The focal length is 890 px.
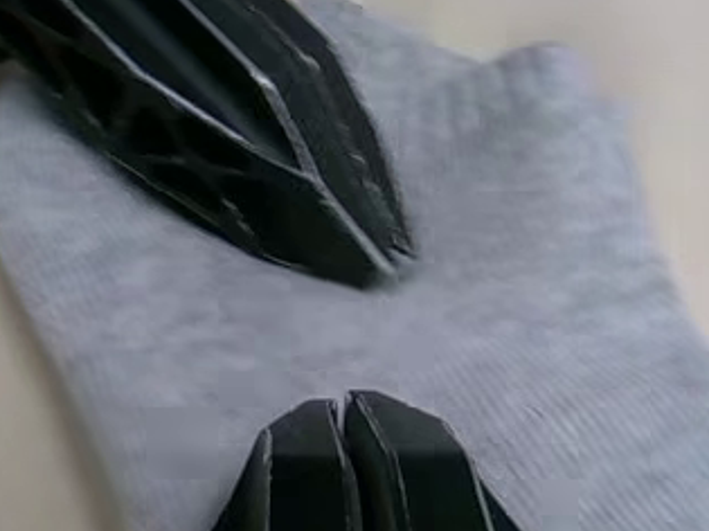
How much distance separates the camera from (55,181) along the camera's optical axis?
5.33 inches

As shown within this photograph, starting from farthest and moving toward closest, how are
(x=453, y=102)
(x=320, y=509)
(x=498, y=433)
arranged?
(x=453, y=102) → (x=498, y=433) → (x=320, y=509)

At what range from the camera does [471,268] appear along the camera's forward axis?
0.122 metres

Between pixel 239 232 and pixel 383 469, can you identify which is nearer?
pixel 383 469

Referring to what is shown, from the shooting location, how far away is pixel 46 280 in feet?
0.403

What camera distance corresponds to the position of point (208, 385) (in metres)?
0.109

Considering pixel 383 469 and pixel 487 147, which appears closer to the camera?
pixel 383 469

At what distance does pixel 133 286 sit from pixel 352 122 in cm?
3.8

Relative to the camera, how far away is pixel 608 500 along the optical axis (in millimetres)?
94

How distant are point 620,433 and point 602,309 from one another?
19 mm

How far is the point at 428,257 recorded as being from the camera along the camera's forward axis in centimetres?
12.6

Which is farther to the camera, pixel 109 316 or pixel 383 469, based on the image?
pixel 109 316

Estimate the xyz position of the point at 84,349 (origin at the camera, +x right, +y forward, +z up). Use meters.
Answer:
(-0.035, 0.113, -0.011)

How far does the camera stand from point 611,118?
5.73 inches

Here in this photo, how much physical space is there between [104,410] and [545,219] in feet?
0.213

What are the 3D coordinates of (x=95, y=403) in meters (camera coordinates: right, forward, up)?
(-0.032, 0.108, -0.017)

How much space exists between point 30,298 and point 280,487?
66 mm

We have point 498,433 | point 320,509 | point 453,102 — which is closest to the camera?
point 320,509

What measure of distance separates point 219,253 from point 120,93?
27 millimetres

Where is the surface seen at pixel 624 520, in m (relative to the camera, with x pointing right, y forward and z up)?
(0.028, 0.092, -0.027)

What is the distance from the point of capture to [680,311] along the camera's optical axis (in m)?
0.114

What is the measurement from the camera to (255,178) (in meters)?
0.124

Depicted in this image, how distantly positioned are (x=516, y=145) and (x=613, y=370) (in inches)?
1.70
